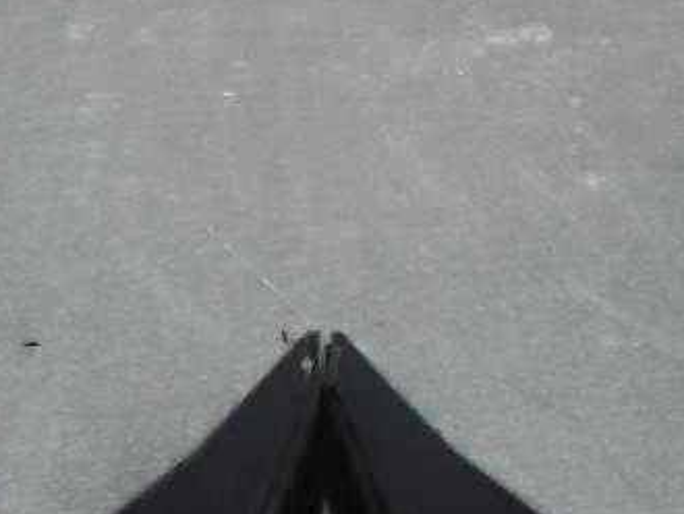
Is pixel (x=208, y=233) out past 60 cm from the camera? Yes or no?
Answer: no
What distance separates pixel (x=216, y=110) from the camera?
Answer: Depth: 36.4 cm.
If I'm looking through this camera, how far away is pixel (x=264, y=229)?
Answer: I'd say 31.1 cm.
